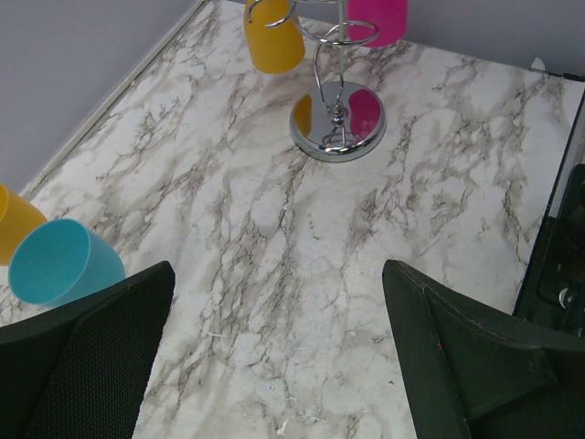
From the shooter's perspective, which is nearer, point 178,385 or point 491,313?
point 491,313

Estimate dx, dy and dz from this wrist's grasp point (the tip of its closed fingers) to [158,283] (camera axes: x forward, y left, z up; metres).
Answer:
(-0.018, 0.043, -0.003)

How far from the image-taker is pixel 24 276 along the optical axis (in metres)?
0.34

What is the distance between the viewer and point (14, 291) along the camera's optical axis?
0.32 m

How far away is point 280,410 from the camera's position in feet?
1.31

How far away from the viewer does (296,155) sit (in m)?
0.54

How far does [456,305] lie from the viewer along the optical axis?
0.09 metres

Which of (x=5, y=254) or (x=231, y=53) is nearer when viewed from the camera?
(x=5, y=254)

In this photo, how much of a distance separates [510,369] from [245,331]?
1.326 ft

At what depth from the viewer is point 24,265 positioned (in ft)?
1.12

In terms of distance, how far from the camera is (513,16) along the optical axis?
552 millimetres

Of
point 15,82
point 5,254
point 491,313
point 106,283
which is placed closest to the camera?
point 491,313

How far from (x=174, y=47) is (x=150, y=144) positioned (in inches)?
9.37

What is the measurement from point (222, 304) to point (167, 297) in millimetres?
331

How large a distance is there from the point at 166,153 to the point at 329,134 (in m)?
0.27

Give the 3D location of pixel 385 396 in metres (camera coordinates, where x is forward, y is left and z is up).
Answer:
(0.390, -0.098, -0.188)

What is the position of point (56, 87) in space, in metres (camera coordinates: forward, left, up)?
(0.586, 0.396, 0.226)

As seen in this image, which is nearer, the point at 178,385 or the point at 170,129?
the point at 178,385

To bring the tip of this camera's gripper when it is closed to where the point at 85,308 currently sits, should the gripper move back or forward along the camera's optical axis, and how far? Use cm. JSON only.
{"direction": "back", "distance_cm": 5.7}

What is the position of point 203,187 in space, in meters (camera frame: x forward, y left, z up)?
(0.543, 0.140, 0.055)

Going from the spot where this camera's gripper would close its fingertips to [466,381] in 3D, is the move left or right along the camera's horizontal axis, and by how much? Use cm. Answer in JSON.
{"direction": "right", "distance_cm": 4.6}

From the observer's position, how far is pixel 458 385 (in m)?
0.09

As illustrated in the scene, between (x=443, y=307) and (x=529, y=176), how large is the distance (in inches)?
18.94

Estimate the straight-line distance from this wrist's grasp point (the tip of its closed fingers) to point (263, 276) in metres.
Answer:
0.33

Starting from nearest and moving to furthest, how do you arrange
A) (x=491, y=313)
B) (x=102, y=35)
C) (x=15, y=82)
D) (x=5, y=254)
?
(x=491, y=313), (x=5, y=254), (x=15, y=82), (x=102, y=35)

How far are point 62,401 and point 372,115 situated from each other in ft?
1.73

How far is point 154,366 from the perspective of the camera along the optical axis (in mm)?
438
